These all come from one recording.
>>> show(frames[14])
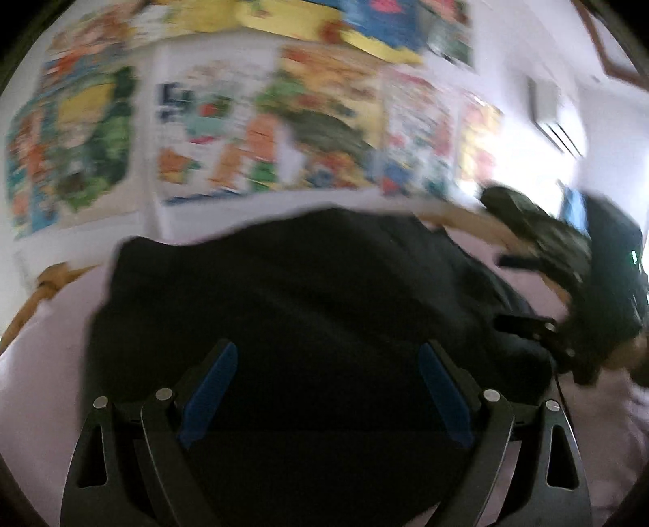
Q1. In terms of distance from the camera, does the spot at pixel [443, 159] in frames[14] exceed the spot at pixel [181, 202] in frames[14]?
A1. yes

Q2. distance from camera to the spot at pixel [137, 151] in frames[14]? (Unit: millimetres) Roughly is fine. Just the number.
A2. 363

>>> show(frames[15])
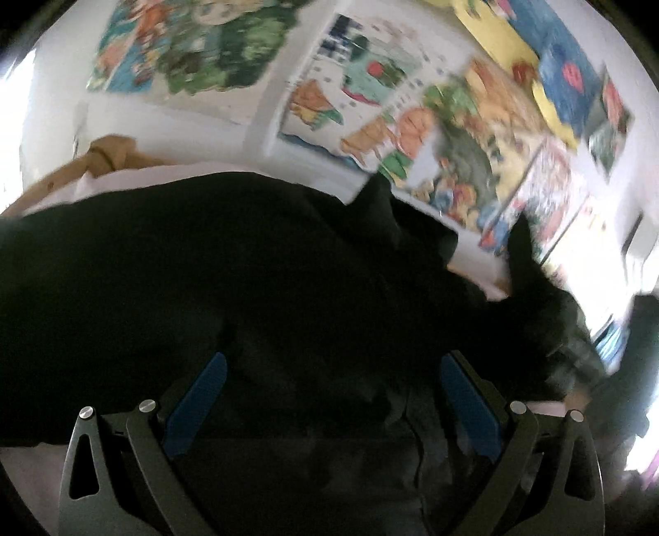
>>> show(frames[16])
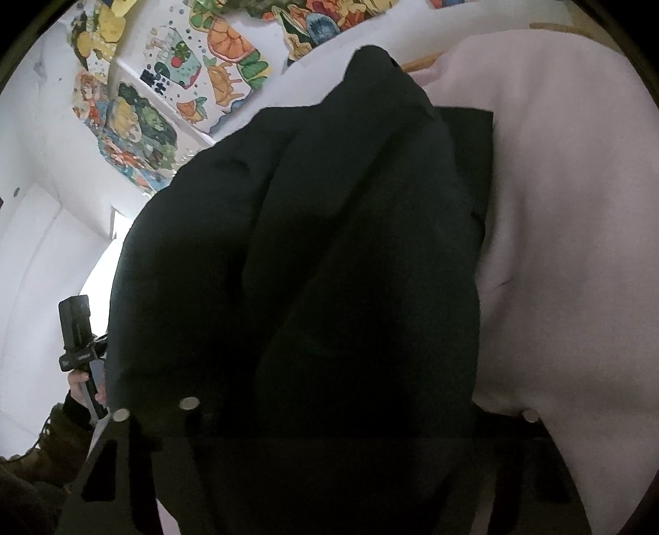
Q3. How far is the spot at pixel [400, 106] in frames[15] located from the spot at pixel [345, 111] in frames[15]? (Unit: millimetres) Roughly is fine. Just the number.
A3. 105

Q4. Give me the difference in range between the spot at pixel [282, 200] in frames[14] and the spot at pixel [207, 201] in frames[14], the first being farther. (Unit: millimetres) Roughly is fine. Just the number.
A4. 75

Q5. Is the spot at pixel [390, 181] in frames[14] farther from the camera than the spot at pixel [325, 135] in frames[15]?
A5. yes

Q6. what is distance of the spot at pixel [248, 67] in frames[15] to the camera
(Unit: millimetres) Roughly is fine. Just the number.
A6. 316

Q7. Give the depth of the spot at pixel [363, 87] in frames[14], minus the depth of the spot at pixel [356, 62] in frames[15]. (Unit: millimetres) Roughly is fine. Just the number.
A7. 161

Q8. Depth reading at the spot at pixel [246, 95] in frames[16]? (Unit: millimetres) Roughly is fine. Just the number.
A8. 375

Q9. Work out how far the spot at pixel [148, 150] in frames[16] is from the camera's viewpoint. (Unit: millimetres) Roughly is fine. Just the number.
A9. 560

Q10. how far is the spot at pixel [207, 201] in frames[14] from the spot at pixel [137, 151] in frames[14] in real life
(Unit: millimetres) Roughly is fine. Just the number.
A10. 208

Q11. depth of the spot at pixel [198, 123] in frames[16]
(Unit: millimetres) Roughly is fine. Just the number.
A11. 449

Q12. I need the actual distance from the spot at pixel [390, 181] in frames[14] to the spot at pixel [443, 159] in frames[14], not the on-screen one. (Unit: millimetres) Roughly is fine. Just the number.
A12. 222

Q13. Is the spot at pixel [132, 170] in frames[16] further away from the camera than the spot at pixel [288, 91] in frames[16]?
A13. yes

